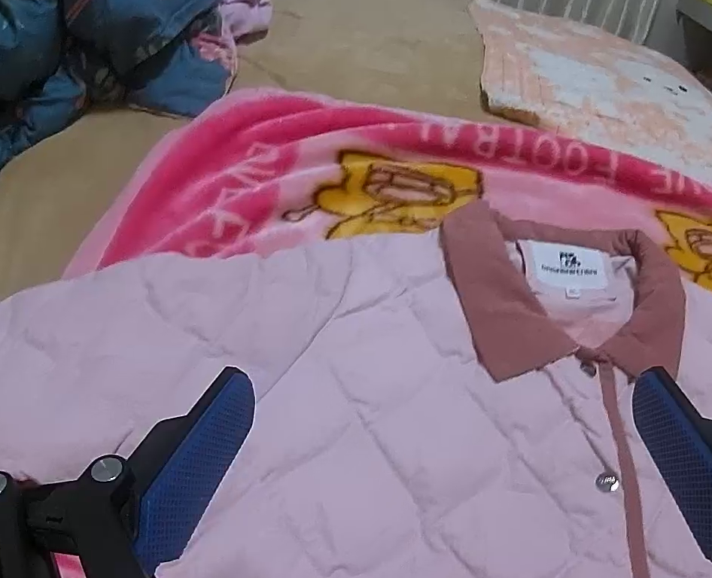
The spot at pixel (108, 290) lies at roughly 31.5 centimetres from the camera.
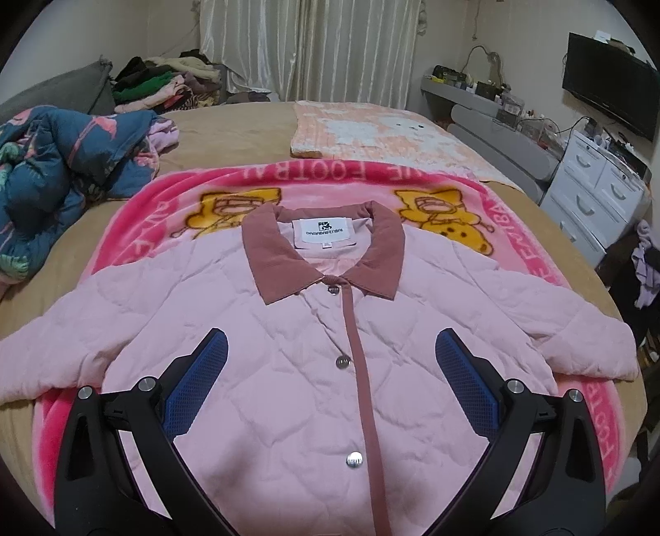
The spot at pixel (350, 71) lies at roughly 199.7 centimetres from the camera.
